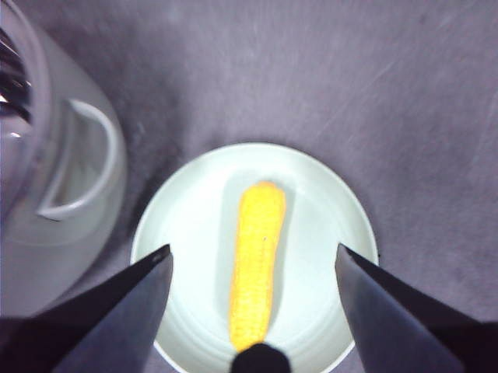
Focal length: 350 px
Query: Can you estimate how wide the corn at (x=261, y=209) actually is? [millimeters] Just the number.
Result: 30
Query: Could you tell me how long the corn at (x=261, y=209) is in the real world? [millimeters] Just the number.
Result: 131
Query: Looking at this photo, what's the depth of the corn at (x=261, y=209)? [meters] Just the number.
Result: 0.28
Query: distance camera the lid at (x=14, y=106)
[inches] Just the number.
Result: 12
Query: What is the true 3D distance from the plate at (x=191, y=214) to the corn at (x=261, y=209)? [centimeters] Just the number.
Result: 7
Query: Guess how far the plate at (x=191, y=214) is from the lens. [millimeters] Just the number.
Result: 315
